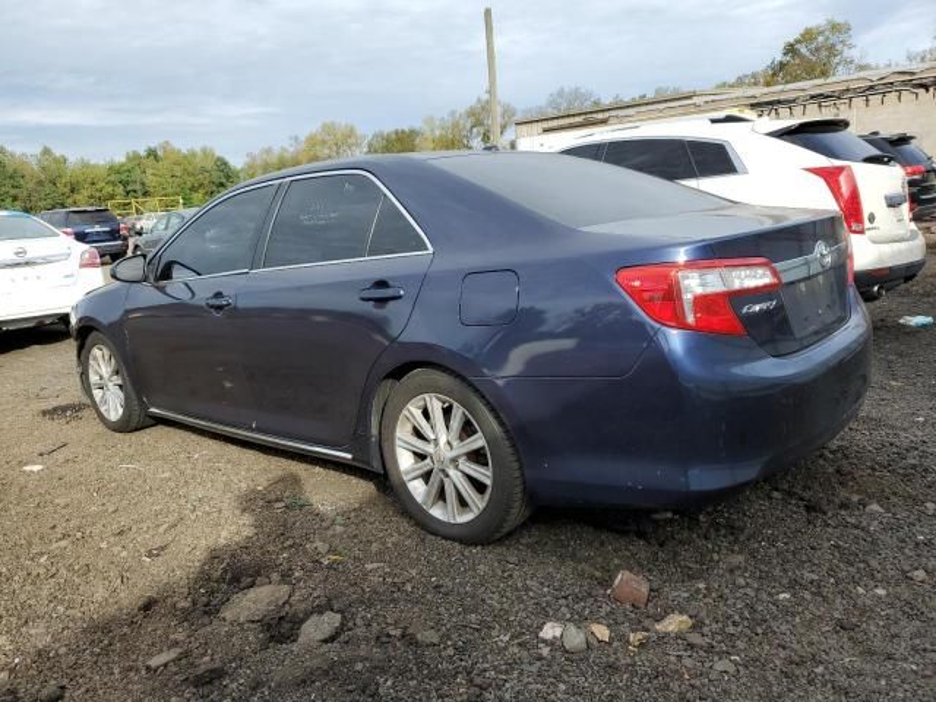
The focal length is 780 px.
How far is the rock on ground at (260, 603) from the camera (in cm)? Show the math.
Edges: (220, 615), (291, 591)
Physical span ≈ 26.7 cm
Span in pixels = √((291 − 220)² + (615 − 591)²) = 75 px
Distance = focal length × physical span / span in pixels = 780 × 26.7 / 75 = 277.7 cm
